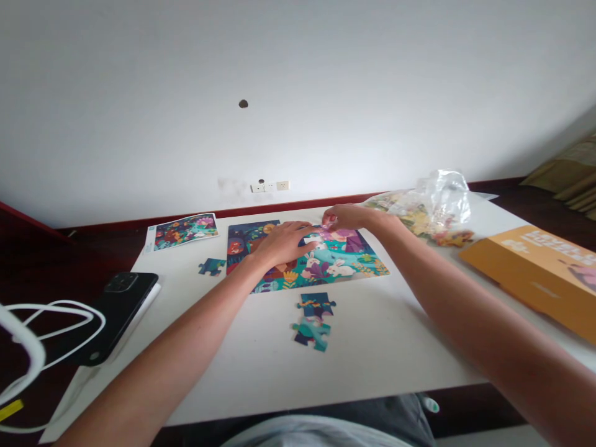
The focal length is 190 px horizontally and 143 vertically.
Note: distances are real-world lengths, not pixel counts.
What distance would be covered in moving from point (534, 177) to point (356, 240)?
2364 millimetres

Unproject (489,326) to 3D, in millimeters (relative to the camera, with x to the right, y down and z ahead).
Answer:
(212, 152, 239)

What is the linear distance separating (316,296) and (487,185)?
78.39 inches

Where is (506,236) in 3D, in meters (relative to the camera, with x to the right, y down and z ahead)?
(0.364, 0.030, 0.381)

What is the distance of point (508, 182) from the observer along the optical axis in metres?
1.71

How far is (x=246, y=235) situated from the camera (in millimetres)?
459

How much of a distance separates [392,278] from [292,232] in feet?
0.71

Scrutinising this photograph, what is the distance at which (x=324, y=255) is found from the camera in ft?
1.35

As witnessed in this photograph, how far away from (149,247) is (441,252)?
651 mm

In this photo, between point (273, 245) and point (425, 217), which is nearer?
point (273, 245)

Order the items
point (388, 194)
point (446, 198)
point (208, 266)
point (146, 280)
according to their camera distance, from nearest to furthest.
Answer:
point (146, 280)
point (208, 266)
point (446, 198)
point (388, 194)

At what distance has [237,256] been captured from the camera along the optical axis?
41.1cm

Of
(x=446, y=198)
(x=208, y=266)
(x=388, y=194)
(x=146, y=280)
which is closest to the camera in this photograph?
(x=146, y=280)

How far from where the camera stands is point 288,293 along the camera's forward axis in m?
0.35

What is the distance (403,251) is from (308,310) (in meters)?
0.20

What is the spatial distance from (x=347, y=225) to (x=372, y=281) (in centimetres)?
14.1

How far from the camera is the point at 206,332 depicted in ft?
0.81

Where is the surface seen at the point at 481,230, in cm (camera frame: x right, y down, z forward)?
(38.0, 2.0, 44.6)

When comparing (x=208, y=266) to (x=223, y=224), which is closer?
(x=208, y=266)

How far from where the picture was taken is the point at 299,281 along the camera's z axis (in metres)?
0.37

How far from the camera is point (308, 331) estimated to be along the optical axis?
299 mm

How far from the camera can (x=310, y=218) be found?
51.6 centimetres

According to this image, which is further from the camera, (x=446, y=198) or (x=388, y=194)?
(x=388, y=194)
